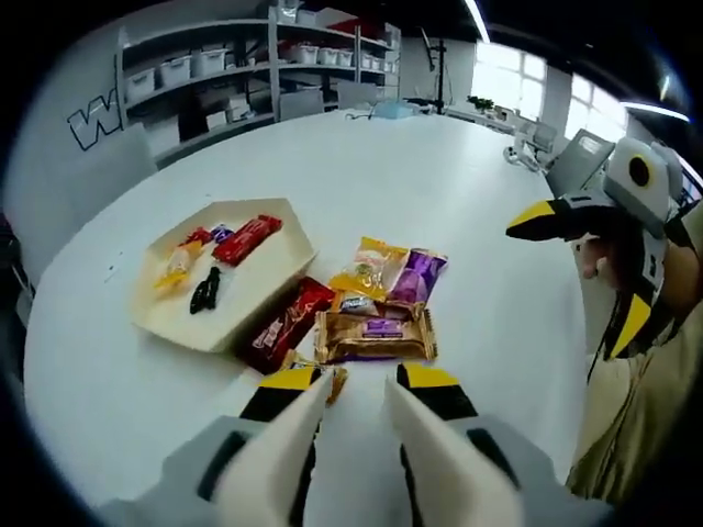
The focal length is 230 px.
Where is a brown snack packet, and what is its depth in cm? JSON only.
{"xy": [347, 337], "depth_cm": 15.1}
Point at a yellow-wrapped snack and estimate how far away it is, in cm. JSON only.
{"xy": [369, 277], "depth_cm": 18.9}
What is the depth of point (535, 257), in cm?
23.2
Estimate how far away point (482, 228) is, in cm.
27.1
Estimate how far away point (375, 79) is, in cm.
293.6
